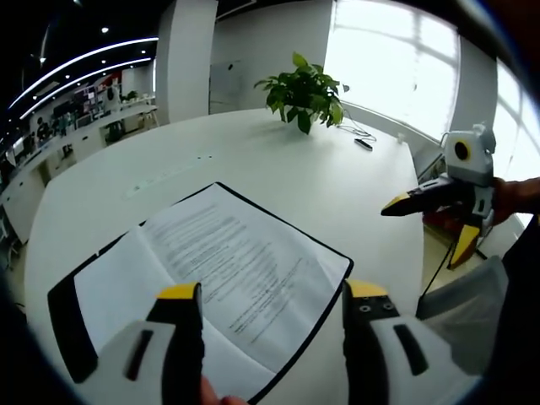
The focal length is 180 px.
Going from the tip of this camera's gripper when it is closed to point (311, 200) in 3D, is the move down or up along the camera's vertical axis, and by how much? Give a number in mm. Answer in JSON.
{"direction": "up", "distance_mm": 64}

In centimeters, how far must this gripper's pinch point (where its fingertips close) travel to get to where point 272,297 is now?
9.3

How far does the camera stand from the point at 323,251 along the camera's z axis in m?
0.25

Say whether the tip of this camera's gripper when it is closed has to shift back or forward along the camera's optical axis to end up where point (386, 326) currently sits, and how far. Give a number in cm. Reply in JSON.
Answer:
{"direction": "back", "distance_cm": 6.7}

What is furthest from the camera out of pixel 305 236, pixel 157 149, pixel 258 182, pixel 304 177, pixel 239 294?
pixel 157 149

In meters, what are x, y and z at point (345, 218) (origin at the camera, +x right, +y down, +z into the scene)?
(0.147, 0.030, 0.335)

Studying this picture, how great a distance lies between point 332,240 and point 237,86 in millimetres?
3159

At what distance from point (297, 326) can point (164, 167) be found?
47.9cm

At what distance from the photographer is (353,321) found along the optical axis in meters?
0.06

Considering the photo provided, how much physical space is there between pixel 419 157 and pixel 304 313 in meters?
1.10

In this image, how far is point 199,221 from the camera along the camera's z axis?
0.28 m

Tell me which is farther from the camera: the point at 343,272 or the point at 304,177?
the point at 304,177

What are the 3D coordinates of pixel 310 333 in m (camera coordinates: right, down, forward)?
(0.044, 0.154, 0.164)

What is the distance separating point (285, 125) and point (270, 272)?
0.83 metres

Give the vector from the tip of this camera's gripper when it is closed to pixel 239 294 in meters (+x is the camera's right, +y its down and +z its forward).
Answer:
(-0.043, 0.050, 0.074)

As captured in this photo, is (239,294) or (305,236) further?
(305,236)

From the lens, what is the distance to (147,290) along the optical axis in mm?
168

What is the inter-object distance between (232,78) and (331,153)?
9.527 ft

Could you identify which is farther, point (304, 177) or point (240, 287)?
point (304, 177)

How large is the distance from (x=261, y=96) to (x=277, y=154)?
244.1 centimetres

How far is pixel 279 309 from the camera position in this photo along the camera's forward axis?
179 millimetres

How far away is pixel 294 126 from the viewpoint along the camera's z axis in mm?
713

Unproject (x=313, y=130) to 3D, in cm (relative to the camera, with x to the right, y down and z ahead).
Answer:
(21.7, -38.2, 86.5)

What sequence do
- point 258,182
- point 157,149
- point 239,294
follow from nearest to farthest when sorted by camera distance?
point 239,294, point 258,182, point 157,149

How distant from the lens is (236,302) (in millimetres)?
181

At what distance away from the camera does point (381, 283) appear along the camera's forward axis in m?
0.22

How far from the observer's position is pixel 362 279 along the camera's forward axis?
226mm
